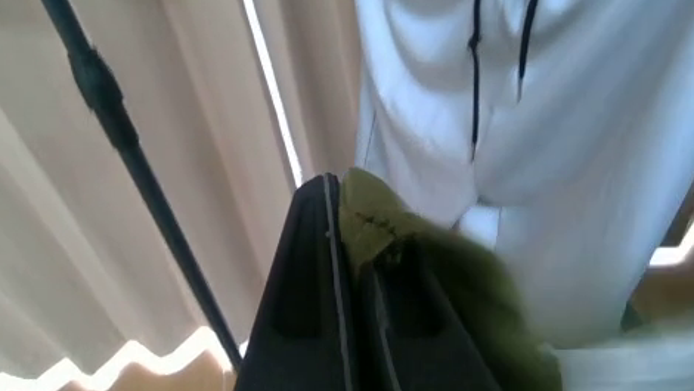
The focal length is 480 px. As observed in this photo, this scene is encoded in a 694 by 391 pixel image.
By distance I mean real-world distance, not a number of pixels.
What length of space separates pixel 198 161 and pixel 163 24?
19.9cm

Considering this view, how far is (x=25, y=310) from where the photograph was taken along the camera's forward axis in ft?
2.67

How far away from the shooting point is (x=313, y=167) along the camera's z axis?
2.365 ft

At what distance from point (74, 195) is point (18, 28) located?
0.25 metres

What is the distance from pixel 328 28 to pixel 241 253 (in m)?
0.41

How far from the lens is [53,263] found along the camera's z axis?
30.03 inches

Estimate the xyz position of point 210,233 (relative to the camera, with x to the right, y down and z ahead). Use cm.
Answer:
(-22.4, 6.3, 76.5)

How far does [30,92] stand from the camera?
0.57 metres

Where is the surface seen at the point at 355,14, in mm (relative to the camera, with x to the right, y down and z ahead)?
(9, -223, 598)

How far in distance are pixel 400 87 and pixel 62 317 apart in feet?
2.50

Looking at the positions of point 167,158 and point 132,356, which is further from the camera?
point 132,356

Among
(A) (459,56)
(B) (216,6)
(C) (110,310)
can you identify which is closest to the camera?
(A) (459,56)

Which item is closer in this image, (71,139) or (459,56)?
(459,56)

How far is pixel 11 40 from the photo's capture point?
53.0 cm

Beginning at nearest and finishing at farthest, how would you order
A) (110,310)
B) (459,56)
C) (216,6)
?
(459,56) < (216,6) < (110,310)

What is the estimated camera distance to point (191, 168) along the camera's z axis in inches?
27.19

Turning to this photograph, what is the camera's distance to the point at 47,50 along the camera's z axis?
54.2 cm

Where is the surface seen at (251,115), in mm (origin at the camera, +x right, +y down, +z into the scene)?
(-131, -109, 650)

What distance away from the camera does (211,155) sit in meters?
0.69

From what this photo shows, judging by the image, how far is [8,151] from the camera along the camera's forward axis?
0.61m

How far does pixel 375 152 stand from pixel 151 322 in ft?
1.80

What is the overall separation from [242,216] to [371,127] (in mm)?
251

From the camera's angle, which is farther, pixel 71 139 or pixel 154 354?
pixel 154 354
